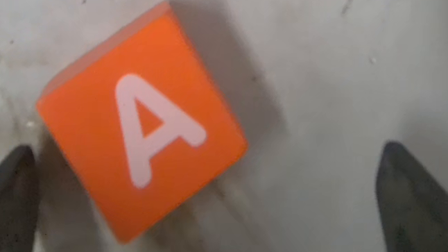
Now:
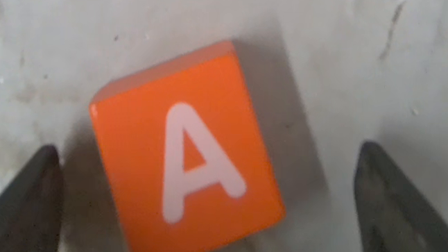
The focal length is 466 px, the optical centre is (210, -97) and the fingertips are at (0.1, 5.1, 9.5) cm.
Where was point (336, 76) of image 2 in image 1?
[300, 29]
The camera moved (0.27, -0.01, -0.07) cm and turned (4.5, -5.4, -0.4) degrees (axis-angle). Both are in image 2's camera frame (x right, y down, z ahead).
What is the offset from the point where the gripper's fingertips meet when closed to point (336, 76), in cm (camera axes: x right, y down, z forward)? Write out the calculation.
Match in image 1: (300, 29)
Lens distortion: small, but non-square pixels can throw off triangulation
Estimated depth ≈ 10.2 cm
Right of the camera ≈ 2.8 cm
Down from the camera ≈ 3.5 cm
Offset = (right, down, depth) - fingertips = (2.8, 3.5, 10.2) - (0.1, 5.1, 9.5) = (2.7, -1.6, 0.7) cm
Between the fingers? maybe
